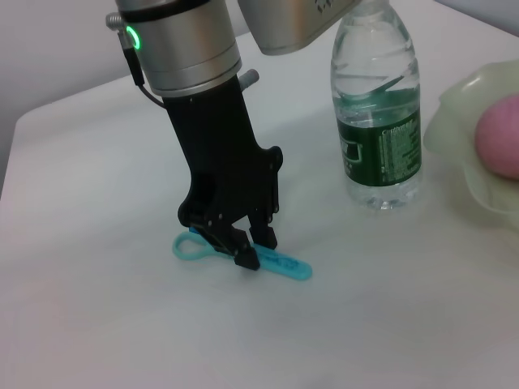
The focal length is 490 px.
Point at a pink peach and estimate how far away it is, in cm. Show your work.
Location: (502, 134)
Opposite edges: (496, 102), (496, 174)
Span in the image = 174 - 102 = 72 px
True span ≈ 5.4 cm
Depth = focal length * true span / span in the image = 490 * 5.4 / 72 = 36.8 cm
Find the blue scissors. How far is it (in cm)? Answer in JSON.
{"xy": [285, 264], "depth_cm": 35.9}
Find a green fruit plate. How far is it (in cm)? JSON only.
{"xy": [462, 162], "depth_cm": 33.6}
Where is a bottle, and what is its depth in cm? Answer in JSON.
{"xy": [377, 138], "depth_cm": 34.1}
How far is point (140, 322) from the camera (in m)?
0.358
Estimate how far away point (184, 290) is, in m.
0.371
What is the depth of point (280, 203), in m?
0.423
